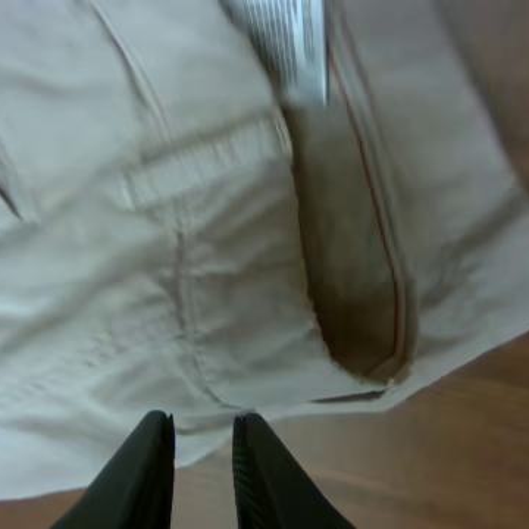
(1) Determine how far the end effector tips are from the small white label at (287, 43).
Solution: 13.8 centimeters
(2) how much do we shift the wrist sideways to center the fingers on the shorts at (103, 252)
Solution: 4.5 centimeters to the left
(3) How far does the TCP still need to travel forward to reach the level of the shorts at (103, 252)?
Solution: 12.8 centimeters
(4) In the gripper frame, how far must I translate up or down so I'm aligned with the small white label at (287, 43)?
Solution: 7.2 centimeters up
